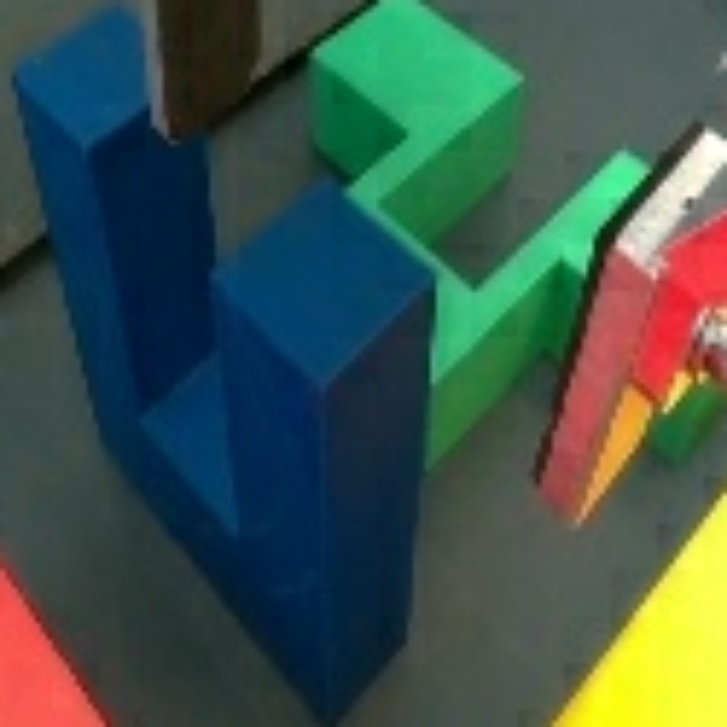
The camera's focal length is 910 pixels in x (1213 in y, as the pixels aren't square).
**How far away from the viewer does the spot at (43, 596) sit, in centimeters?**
24.5 centimeters

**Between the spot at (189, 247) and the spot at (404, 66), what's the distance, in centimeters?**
12.6 centimeters

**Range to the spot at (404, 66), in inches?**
12.6 inches

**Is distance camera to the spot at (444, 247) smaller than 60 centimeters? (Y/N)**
Y

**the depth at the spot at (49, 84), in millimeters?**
196 millimeters

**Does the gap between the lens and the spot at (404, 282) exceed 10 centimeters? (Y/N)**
Y

